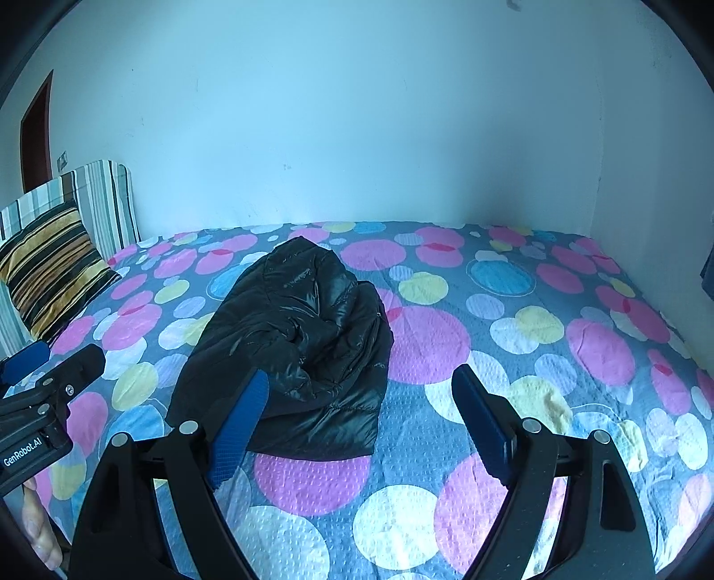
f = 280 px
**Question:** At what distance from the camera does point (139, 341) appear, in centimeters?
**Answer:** 40.1 cm

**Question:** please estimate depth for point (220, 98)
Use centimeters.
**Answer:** 63.7 cm

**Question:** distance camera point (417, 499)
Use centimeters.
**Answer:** 20.5 cm

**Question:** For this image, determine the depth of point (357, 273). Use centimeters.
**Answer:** 57.8 cm

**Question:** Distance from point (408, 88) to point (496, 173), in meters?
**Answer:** 0.376 m

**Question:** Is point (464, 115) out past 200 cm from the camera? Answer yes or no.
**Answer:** no

